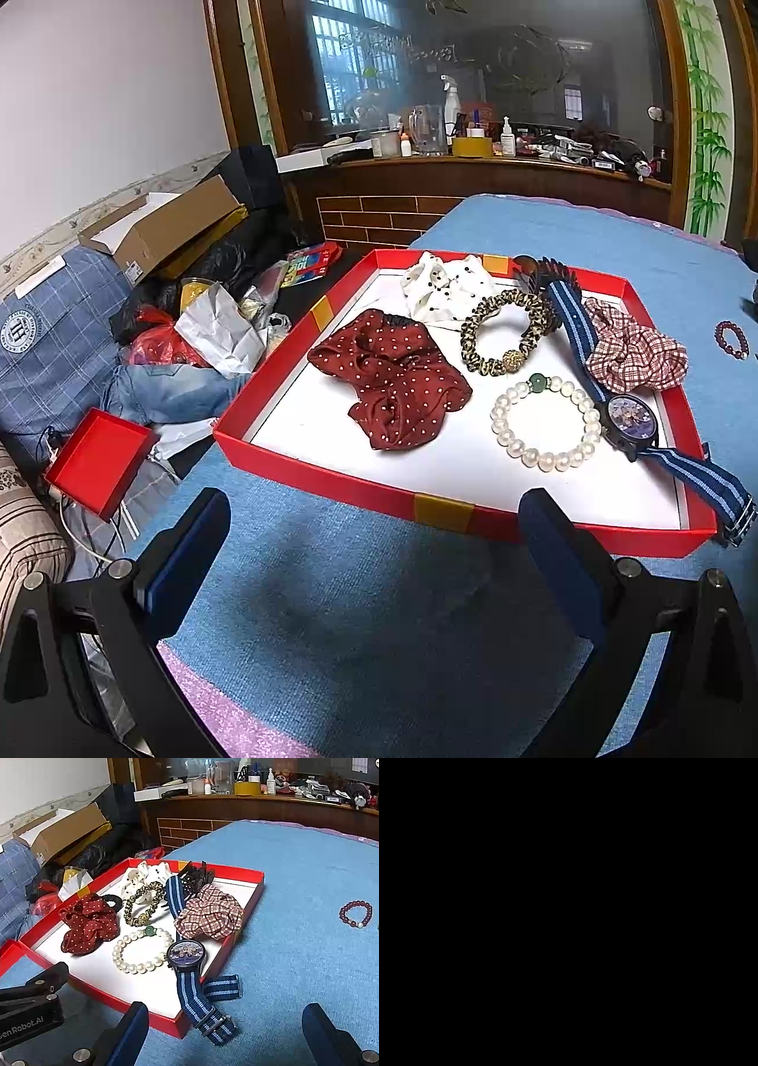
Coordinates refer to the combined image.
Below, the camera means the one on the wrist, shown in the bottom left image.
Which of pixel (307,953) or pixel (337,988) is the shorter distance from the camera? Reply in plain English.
Of pixel (307,953) and pixel (337,988), nearest the camera position is pixel (337,988).

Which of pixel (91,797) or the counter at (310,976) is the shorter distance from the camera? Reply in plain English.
Of pixel (91,797) and the counter at (310,976), nearest the camera position is the counter at (310,976).

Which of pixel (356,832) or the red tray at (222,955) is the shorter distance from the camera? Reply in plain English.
Of pixel (356,832) and the red tray at (222,955), nearest the camera position is the red tray at (222,955).

